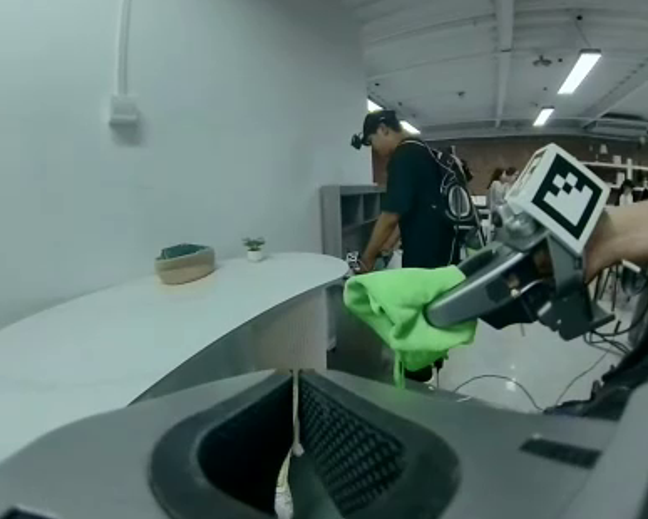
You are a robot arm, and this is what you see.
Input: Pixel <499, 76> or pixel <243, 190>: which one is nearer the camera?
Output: pixel <243, 190>
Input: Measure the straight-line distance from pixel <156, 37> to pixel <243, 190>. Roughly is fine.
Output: 74 cm
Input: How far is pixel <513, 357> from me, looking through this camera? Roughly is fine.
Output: 165 cm
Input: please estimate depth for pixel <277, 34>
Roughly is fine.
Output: 108 cm
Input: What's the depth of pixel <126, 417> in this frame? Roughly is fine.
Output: 6 cm
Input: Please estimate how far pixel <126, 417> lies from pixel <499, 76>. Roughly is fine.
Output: 449 cm
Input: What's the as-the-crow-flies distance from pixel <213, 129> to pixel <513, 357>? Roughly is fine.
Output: 239 cm
